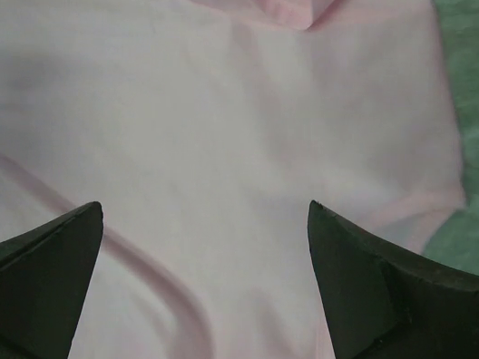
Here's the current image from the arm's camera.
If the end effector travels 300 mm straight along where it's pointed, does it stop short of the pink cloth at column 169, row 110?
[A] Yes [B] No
[B]
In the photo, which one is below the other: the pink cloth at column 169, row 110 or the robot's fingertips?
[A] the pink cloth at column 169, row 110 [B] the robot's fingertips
[B]
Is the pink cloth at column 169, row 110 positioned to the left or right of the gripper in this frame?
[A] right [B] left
[B]
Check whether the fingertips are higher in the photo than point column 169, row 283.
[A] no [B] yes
[B]
